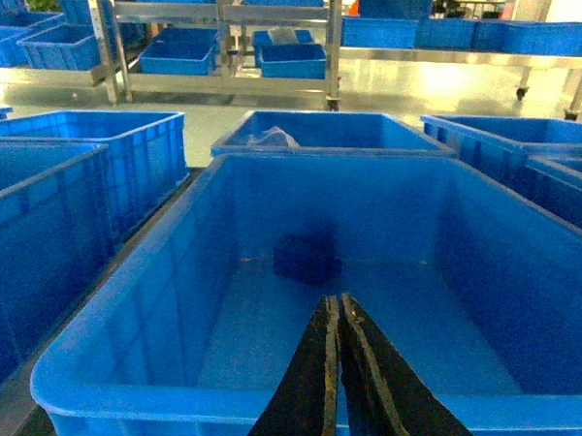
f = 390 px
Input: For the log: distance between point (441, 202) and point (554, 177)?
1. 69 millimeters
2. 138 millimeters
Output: 2. 138 millimeters
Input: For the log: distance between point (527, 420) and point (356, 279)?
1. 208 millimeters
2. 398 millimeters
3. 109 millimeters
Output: 2. 398 millimeters
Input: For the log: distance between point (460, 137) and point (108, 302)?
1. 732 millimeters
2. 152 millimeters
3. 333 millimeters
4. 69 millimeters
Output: 1. 732 millimeters
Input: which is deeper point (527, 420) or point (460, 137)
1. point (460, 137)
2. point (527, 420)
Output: 1. point (460, 137)
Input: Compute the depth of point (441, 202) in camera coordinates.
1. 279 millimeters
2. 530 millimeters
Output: 2. 530 millimeters
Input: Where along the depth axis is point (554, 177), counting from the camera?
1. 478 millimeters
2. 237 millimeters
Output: 1. 478 millimeters
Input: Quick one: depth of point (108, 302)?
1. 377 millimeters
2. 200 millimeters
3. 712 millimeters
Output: 2. 200 millimeters
